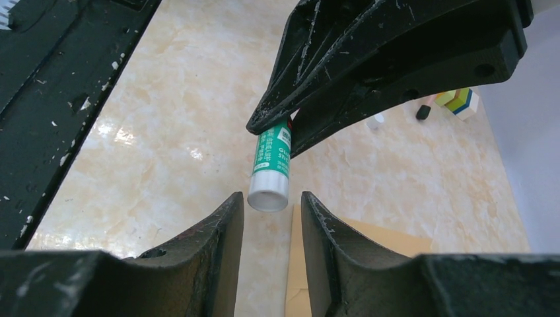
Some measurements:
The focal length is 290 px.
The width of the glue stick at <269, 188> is 17 millimeters.
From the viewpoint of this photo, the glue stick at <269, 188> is 130 millimeters away.
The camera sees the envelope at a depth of 391 millimeters.
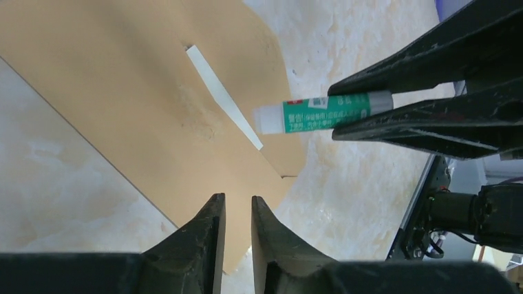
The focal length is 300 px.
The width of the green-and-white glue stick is 18 millimeters.
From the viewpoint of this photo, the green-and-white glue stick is 169 millimeters away.
